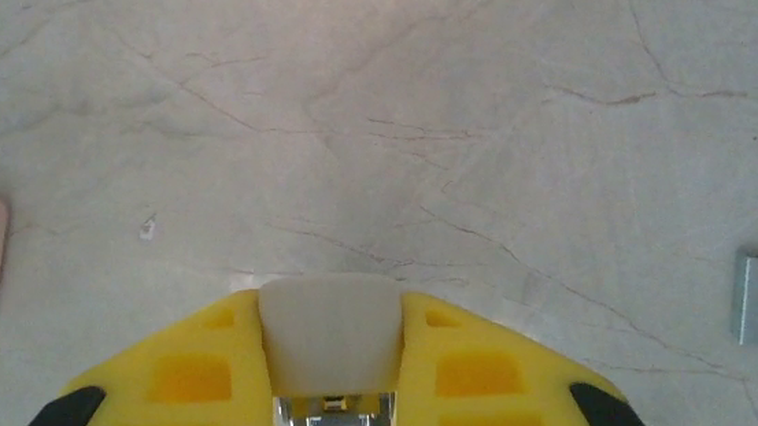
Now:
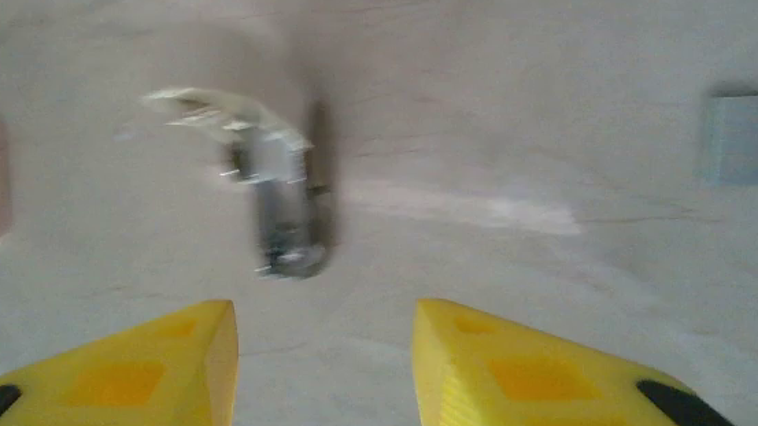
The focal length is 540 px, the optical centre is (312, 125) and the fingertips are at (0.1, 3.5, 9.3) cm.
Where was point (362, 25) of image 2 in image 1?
[411, 153]
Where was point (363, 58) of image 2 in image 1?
[410, 185]
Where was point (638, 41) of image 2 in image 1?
[673, 197]
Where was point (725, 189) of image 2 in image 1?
[754, 349]
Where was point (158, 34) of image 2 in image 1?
[205, 136]
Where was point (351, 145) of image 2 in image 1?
[390, 268]
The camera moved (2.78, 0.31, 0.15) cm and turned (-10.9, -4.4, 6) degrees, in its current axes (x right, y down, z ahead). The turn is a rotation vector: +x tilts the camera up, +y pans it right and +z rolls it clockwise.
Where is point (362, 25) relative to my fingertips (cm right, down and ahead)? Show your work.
Same point in image 1: (411, 153)
Lens distortion: small
Without the rotation = (411, 153) rotated by (10.9, 4.4, -6) degrees = (453, 36)
Parallax in x = 453 - 362 = 91 px
Pixels from centre = 453 - 312 = 141 px
Depth = (focal length * move right - pixels from centre * move ahead) / parallax = (540 * 2.78 - 141 * 0.15) / 91 = (1501.2 - 21.15) / 91 = 1480.05 / 91 = 16.3 cm
Right of the camera = (x - centre x) * depth / focal length = (362 - 312) * 16.3 / 540 = 1.5 cm
Down from the camera = (y - centre y) * depth / focal length = (25 - 125) * 16.3 / 540 = -3.0 cm
Offset = (right, down, depth) - fingertips = (1.5, -3.0, 16.3) - (0.1, 3.5, 9.3) = (1.4, -6.5, 7.0) cm
Would the fingertips close on that exact spot? no
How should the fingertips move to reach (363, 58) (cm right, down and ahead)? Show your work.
Same point in image 1: (410, 185)
Lens distortion: small
Without the rotation = (410, 185) rotated by (10.9, 4.4, -6) degrees = (454, 69)
Parallax in x = 454 - 363 = 91 px
Pixels from centre = 454 - 312 = 142 px
Depth = (focal length * move right - pixels from centre * move ahead) / parallax = (540 * 2.78 - 142 * 0.15) / 91 = (1501.2 - 21.3) / 91 = 1479.9 / 91 = 16.3 cm
Right of the camera = (x - centre x) * depth / focal length = (363 - 312) * 16.3 / 540 = 1.5 cm
Down from the camera = (y - centre y) * depth / focal length = (58 - 125) * 16.3 / 540 = -2.0 cm
Offset = (right, down, depth) - fingertips = (1.5, -2.0, 16.3) - (0.1, 3.5, 9.3) = (1.4, -5.5, 7.0) cm
Would the fingertips close on that exact spot? no
